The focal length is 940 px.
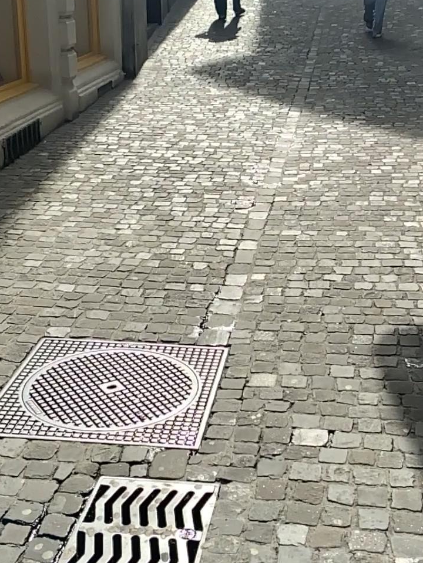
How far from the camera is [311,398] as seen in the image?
3.47m

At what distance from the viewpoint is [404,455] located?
3064mm

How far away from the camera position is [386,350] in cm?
381

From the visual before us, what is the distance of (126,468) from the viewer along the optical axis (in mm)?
3047

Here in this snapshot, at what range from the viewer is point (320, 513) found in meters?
2.80

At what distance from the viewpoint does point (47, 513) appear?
2.82 m

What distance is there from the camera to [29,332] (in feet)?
13.2

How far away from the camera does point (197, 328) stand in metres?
4.11

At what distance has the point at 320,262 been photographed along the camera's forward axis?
4760mm
